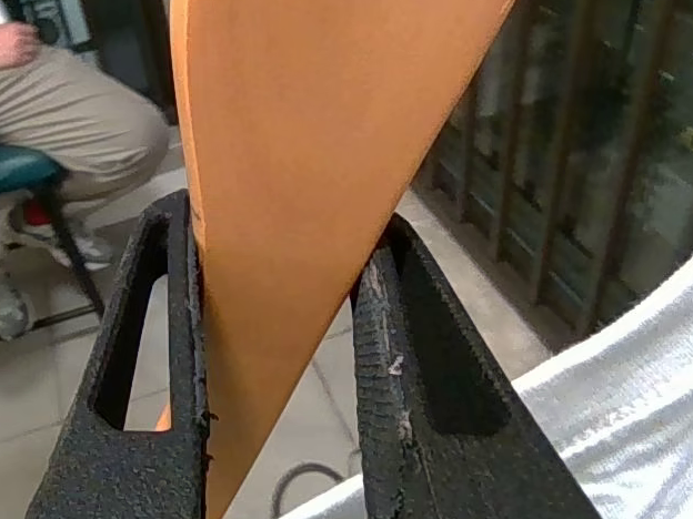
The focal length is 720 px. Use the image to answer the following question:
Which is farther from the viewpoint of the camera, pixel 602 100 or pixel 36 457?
pixel 36 457

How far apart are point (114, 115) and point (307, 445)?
30.71 inches

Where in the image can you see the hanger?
(321, 92)

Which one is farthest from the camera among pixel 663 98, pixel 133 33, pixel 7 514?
pixel 133 33

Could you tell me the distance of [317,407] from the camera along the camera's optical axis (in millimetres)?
1578

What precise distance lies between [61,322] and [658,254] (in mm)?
1348

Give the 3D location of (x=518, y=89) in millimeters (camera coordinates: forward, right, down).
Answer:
(1191, 263, -269)

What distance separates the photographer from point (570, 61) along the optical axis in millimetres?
1041

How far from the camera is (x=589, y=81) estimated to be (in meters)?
1.032

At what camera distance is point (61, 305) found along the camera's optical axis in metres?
1.786

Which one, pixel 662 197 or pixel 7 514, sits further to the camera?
pixel 7 514

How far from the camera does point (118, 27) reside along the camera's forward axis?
1732 millimetres

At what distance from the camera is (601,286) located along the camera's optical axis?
117.5 centimetres

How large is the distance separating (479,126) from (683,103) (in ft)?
1.563

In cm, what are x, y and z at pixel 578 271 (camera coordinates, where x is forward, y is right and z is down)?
(124.1, 36.2, 1.8)

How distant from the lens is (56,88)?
51.13 inches

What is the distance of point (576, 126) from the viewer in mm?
1094

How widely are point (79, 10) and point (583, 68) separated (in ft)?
3.985
